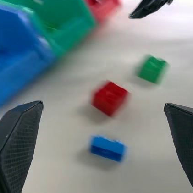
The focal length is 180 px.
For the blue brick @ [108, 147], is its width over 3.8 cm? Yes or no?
no
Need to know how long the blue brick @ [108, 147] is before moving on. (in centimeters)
about 3.1 cm
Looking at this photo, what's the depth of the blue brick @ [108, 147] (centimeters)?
about 16.1 cm
